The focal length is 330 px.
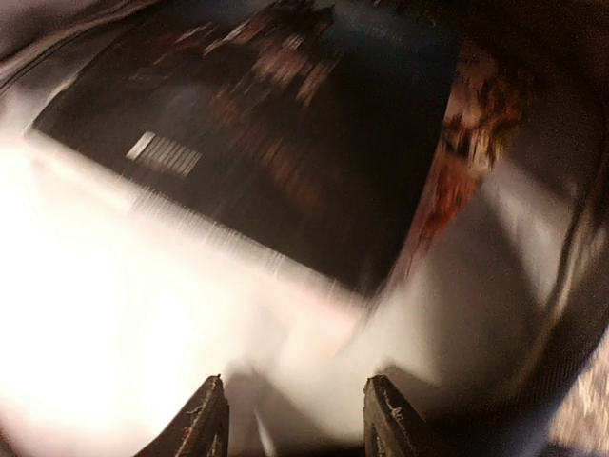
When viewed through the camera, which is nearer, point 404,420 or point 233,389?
point 404,420

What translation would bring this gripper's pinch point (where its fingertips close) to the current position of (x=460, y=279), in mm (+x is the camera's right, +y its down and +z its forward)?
(58, -34, 12)

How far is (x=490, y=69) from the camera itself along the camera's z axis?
13.3cm

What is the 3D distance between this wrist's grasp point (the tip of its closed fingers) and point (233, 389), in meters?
0.02

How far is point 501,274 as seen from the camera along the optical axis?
0.347ft

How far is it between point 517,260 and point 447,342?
45mm

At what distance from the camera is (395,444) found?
6.4cm

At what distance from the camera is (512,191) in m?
0.12

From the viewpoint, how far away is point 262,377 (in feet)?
0.31

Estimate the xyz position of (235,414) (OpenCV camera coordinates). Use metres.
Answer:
(-0.019, 0.059, 0.091)

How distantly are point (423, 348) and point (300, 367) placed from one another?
1.62 inches

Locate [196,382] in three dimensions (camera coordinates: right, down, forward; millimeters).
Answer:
(-32, 50, 95)

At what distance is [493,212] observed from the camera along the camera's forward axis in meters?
0.11

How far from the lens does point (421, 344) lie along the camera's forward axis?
9.8cm

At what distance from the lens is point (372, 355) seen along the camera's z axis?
9.7cm

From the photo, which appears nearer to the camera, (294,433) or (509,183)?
(294,433)

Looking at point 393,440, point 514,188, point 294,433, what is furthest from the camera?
point 514,188

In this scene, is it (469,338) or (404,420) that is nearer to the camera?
(404,420)

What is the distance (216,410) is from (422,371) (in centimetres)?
6.6

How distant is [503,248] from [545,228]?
2.8 cm

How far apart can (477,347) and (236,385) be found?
83 mm

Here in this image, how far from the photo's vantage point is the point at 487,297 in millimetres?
103

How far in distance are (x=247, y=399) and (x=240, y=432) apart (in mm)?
12

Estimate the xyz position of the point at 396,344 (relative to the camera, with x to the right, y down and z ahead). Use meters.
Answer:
(0.033, 0.037, 0.098)

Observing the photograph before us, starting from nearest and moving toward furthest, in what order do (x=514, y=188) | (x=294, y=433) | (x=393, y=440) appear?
1. (x=393, y=440)
2. (x=294, y=433)
3. (x=514, y=188)

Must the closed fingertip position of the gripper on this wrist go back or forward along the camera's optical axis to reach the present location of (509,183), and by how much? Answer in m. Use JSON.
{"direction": "forward", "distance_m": 0.023}

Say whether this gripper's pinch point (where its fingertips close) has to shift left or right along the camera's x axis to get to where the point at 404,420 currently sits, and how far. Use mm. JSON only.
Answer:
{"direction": "right", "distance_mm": 26}
